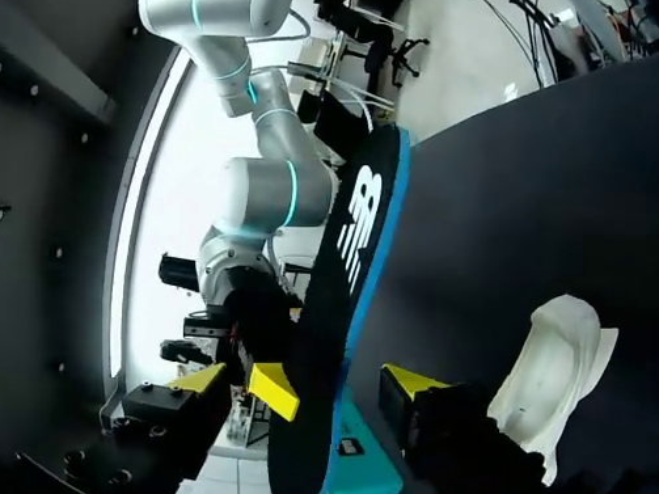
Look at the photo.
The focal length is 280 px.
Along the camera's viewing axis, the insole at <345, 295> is 12.0 centimeters out.
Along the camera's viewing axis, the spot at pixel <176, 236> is 284.2 centimeters out.
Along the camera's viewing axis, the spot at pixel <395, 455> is 41.9 centimeters out.
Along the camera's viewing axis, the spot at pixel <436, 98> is 195.2 centimeters out.
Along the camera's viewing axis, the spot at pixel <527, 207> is 31.6 centimeters out.
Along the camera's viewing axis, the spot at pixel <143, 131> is 232.7 centimeters out.
